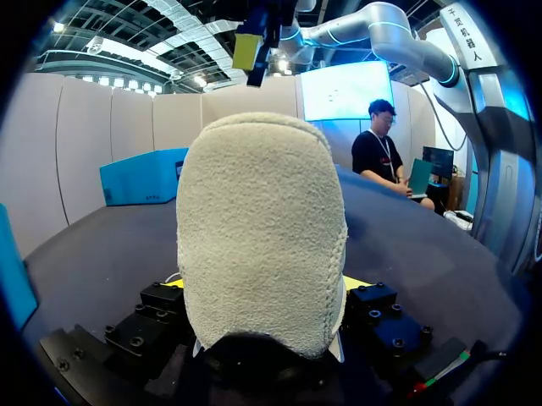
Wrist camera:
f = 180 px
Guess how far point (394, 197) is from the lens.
About 37.6 centimeters from the camera.
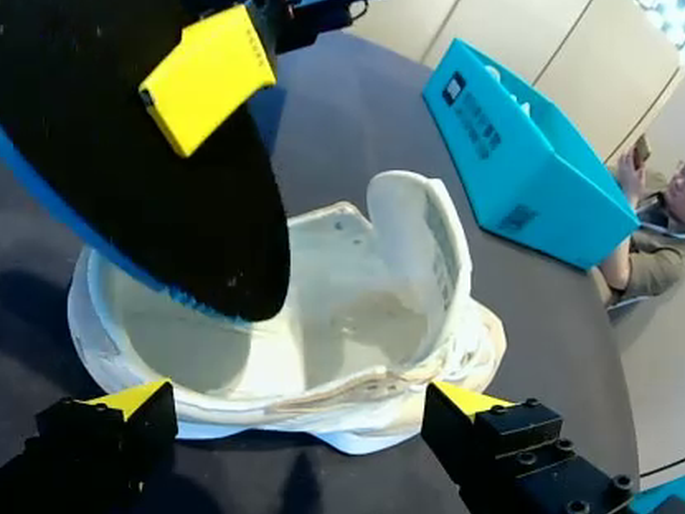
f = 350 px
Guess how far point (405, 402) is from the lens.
About 18.0 centimeters from the camera.
